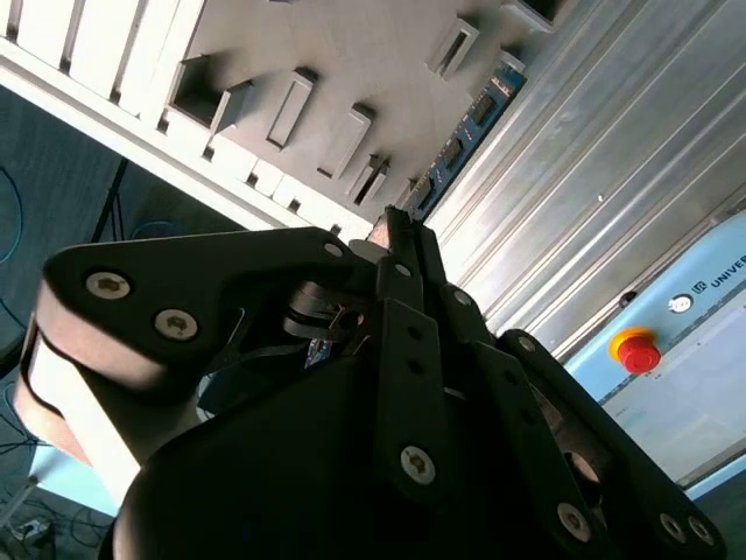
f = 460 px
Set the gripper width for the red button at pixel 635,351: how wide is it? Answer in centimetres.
3.5
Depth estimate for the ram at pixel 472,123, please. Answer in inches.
6.2
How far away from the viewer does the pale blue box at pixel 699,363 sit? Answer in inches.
15.3
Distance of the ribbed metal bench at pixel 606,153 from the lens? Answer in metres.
0.340
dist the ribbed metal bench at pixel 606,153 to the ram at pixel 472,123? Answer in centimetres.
23.3
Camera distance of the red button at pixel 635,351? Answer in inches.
14.1
